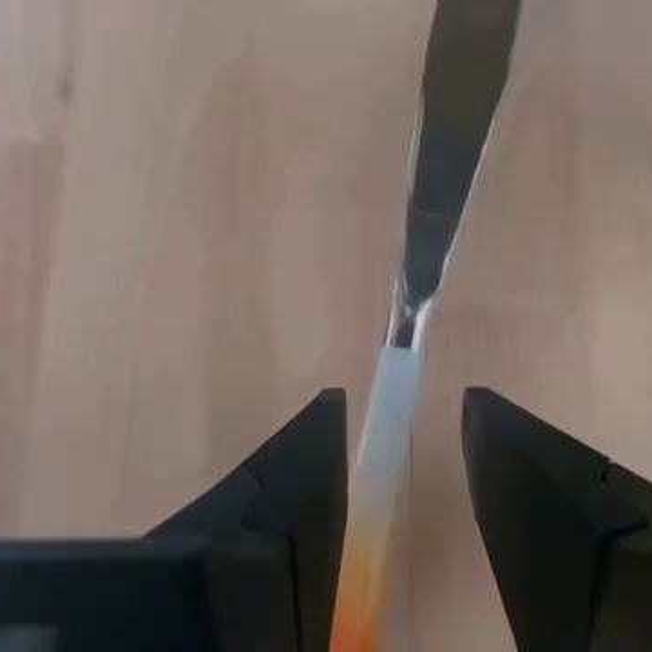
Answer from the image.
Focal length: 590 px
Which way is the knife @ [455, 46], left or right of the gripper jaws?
right
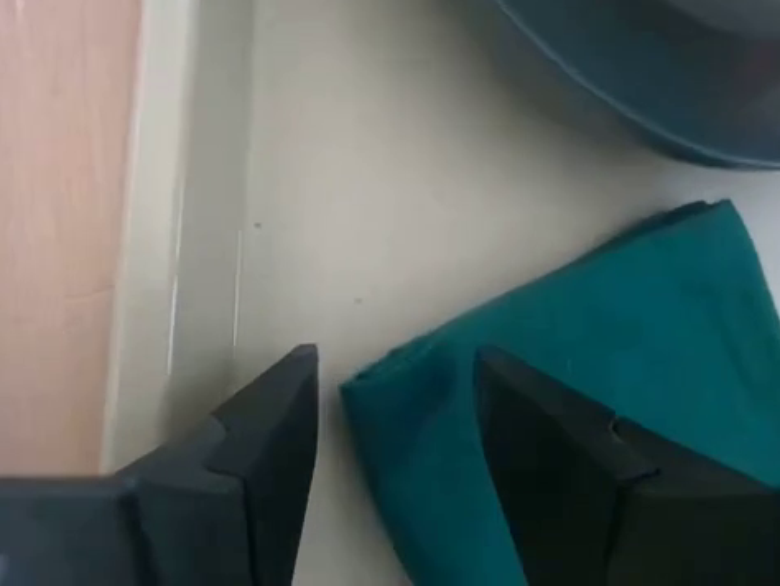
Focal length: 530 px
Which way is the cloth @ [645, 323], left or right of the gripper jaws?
right
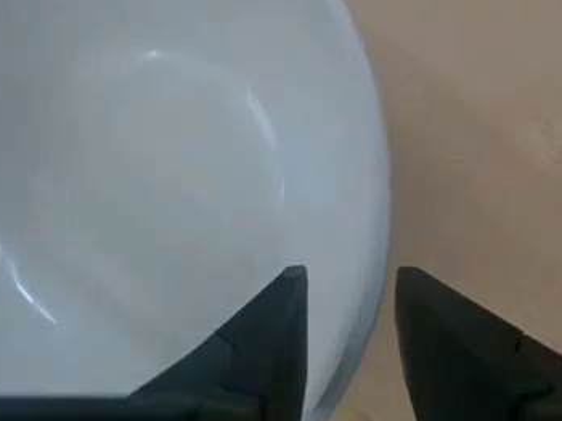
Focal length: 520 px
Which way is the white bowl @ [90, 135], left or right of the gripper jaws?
left
